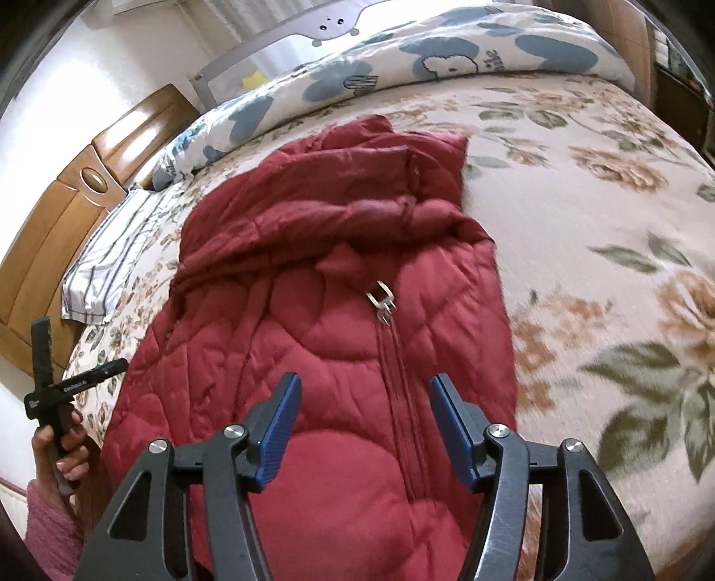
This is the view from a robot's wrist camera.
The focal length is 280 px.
The surface at x=417, y=282 sits 0.218 meters from the camera.
The surface at x=483, y=481 has a depth from the camera of 0.061 meters.
Of the surface at x=572, y=427 and the surface at x=564, y=223, the camera is closer to the surface at x=572, y=427.
In this photo, of the surface at x=417, y=539 and the surface at x=154, y=144, the one closer to the camera is the surface at x=417, y=539.
From the lens, the surface at x=557, y=142 is about 0.299 meters away.
